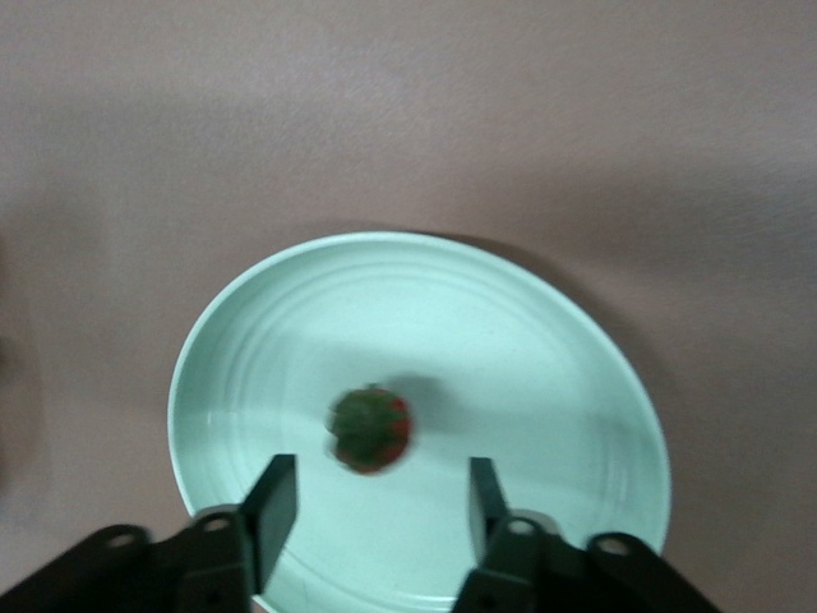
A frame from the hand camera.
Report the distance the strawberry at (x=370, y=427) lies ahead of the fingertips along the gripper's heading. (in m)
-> 0.022m
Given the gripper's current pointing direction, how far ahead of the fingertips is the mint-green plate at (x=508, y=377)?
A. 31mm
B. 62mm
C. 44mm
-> A.
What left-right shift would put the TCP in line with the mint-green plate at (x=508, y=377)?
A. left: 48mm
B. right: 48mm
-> B.
